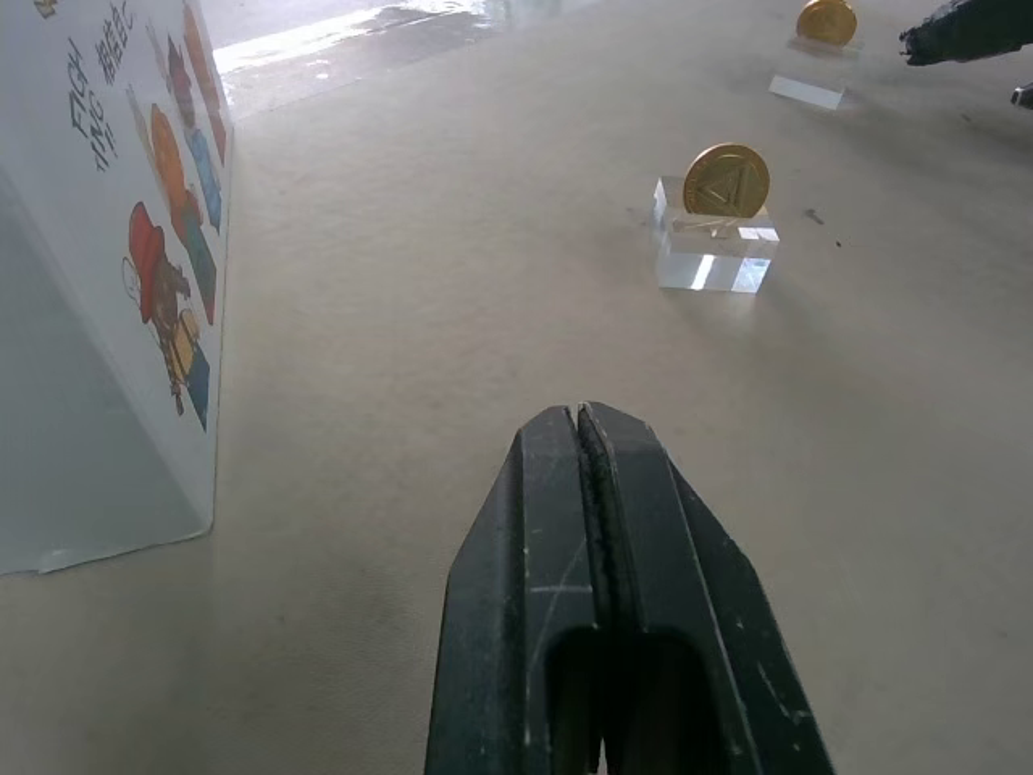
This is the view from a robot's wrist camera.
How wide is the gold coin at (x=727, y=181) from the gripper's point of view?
Probably around 0.026 meters.
